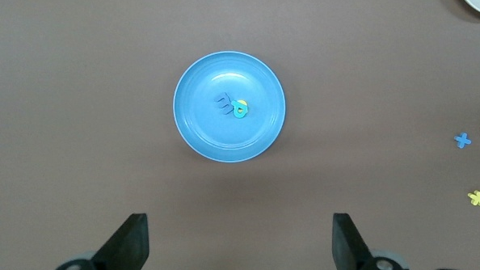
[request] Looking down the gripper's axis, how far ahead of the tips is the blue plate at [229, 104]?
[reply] about 40.6 cm
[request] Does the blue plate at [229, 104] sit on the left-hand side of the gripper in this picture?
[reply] yep
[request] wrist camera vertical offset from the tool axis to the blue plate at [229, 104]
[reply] up 2.2 cm
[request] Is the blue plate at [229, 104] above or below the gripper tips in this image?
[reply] above
